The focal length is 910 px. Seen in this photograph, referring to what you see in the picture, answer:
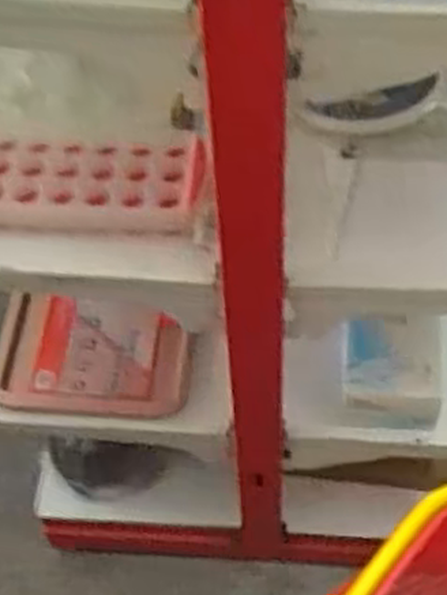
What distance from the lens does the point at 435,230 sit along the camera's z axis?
1000 millimetres

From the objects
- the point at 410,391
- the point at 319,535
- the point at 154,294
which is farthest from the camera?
the point at 319,535

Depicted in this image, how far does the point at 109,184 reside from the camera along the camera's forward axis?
0.95 meters

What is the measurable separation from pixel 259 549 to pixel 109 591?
0.27 m

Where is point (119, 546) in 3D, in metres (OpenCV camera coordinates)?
(-0.173, 0.410, 1.478)

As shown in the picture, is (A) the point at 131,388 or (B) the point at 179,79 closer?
(B) the point at 179,79

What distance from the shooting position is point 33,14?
701 mm

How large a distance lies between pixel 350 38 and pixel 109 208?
340 mm

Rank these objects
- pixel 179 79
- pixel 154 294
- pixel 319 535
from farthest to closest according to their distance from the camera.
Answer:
1. pixel 319 535
2. pixel 154 294
3. pixel 179 79

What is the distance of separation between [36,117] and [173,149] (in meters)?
0.18

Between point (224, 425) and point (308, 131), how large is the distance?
38.0cm

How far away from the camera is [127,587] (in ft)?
4.87

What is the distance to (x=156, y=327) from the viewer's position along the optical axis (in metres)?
1.28

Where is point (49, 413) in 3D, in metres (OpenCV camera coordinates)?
(-0.226, 0.151, 1.190)

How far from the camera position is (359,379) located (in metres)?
1.13

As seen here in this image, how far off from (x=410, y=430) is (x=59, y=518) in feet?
2.04

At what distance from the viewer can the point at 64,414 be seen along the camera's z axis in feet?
3.91

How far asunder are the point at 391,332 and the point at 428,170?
0.660ft

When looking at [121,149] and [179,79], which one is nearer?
[179,79]

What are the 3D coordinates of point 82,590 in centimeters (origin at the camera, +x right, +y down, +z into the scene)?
(-23.7, 48.9, 149.4)

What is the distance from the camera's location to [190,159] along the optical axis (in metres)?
0.96

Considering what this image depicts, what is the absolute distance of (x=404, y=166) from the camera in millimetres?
1027
